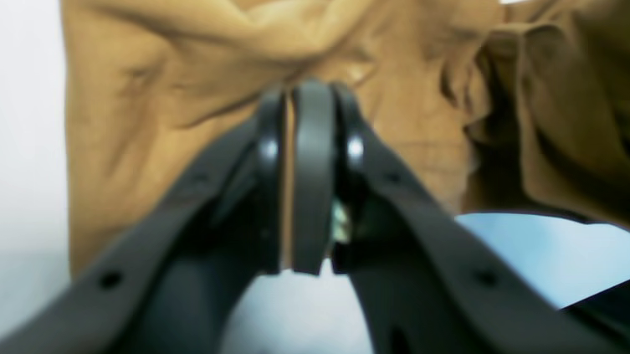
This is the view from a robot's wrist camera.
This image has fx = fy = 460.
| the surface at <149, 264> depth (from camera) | 6.8 cm. |
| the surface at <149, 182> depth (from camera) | 15.3 cm. |
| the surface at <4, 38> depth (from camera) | 12.8 cm. |
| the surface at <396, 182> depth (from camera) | 8.8 cm. |
